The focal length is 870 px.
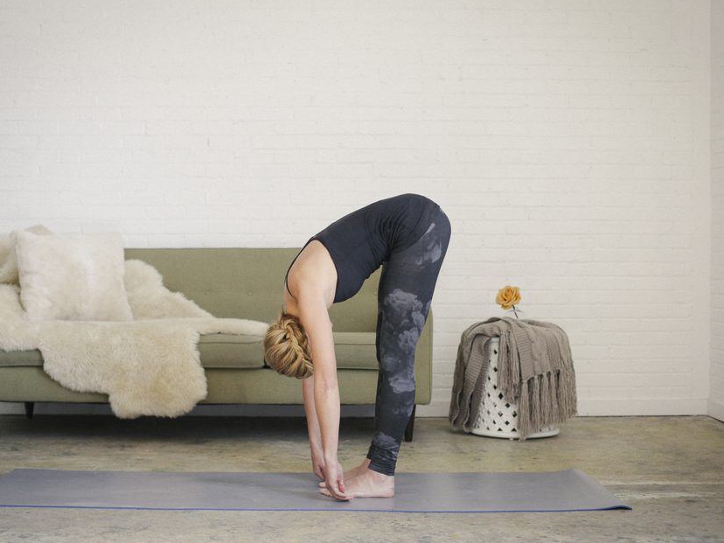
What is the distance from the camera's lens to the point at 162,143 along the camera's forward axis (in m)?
5.02

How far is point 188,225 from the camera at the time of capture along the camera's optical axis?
198 inches

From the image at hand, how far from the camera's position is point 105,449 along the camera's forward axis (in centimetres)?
402

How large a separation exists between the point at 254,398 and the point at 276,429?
52cm

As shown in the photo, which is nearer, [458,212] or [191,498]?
[191,498]

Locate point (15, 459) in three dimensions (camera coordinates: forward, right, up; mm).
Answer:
(3767, -1514, -821)

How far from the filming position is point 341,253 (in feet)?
10.0

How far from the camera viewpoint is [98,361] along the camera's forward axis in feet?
13.2

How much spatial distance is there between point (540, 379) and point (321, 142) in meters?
1.85

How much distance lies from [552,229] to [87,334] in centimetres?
269

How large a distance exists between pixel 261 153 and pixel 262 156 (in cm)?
2

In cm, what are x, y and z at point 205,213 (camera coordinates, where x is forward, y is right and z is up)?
(504, -92, 34)

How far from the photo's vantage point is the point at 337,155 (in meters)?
5.05

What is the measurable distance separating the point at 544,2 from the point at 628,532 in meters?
3.37

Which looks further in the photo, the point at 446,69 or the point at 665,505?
the point at 446,69

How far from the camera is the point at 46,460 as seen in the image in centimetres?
376

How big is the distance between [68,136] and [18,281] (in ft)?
3.21

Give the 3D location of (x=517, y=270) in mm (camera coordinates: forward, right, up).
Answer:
(5110, 914, 5)

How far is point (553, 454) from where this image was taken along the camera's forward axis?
4.01 meters

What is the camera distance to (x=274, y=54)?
503 centimetres
